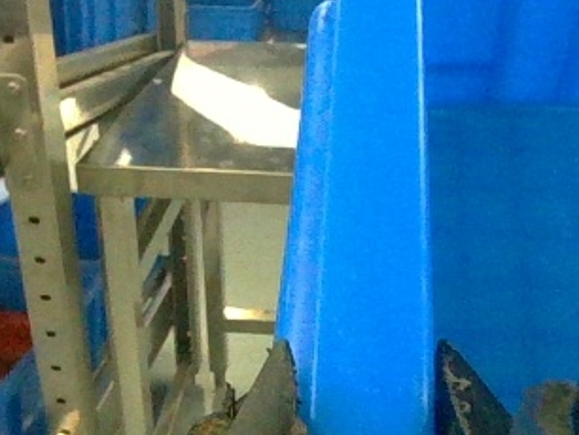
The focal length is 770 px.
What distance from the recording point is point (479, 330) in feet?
0.83

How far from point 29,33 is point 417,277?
72.4 centimetres

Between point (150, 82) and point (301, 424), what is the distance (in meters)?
1.16

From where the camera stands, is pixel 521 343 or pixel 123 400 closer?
pixel 521 343

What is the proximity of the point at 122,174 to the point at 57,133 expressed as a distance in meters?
0.09

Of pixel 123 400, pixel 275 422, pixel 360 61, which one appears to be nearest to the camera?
pixel 275 422

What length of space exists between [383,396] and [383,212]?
0.03 metres

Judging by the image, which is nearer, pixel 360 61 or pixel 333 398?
pixel 333 398

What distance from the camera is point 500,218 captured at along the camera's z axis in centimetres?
27.6

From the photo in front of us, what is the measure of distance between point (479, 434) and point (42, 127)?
0.77 metres

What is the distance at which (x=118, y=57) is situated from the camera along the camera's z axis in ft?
3.90

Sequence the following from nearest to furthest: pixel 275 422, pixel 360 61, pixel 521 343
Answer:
1. pixel 275 422
2. pixel 360 61
3. pixel 521 343

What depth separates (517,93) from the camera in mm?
299

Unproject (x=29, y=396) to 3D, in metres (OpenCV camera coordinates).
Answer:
(-0.336, 0.232, 1.005)

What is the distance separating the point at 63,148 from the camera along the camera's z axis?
0.83 m

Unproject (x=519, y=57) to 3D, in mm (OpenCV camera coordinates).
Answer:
(87, -60, 286)

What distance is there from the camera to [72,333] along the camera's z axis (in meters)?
0.90

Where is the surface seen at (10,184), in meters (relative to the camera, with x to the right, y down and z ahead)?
(-0.291, -0.035, 0.806)

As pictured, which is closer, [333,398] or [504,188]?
[333,398]

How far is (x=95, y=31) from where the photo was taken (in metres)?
1.13

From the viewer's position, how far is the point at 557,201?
283mm

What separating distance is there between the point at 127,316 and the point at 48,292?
136 millimetres

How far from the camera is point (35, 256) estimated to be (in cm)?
84.6
